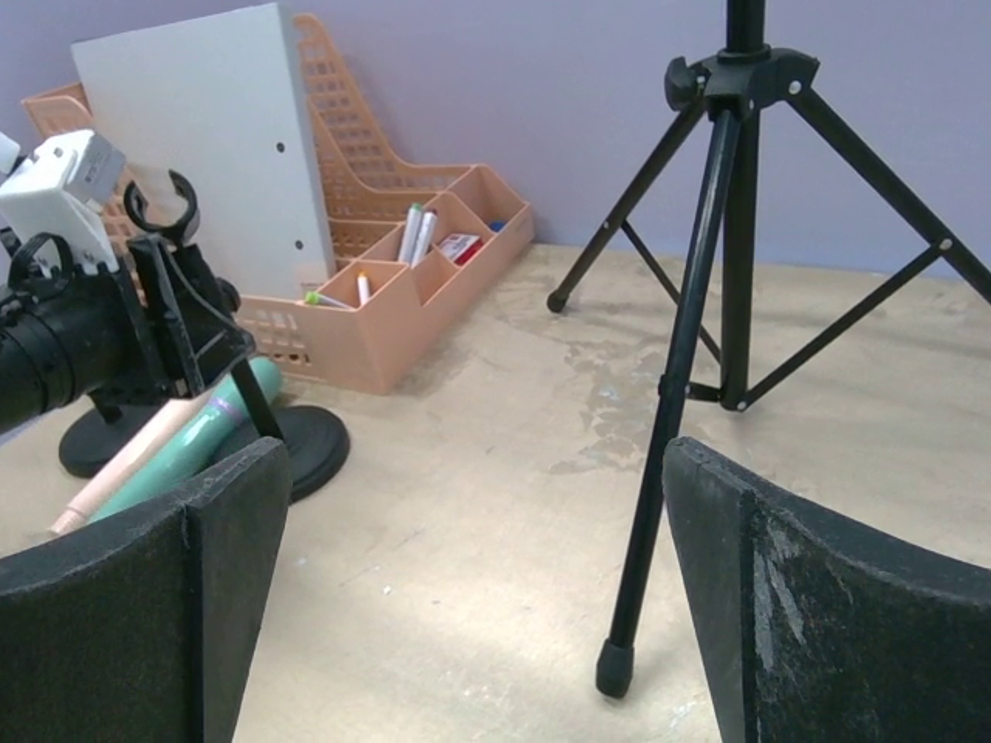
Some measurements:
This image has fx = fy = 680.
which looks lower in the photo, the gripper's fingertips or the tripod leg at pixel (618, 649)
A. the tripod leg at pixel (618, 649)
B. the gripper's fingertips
A. the tripod leg at pixel (618, 649)
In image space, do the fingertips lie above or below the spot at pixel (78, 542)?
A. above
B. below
A. above
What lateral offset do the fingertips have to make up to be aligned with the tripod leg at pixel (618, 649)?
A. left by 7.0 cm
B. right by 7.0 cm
B. right by 7.0 cm
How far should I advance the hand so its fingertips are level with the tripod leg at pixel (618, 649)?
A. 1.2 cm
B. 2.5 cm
B. 2.5 cm
